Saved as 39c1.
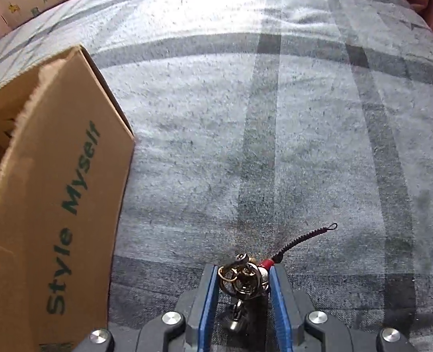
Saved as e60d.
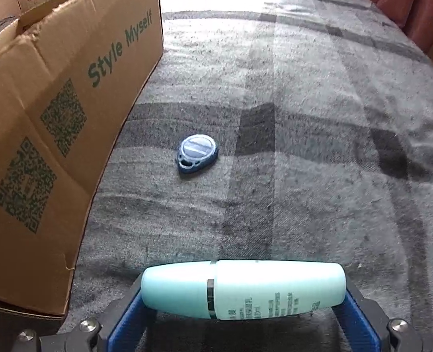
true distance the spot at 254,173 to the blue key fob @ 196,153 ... 4.1 cm
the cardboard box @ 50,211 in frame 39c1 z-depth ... 11.4 cm
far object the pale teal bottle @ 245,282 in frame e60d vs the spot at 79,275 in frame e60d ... the spot at 79,275 in frame e60d
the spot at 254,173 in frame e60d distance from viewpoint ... 15.7 cm
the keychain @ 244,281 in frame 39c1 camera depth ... 12.0 cm
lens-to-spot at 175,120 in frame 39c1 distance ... 23.3 cm
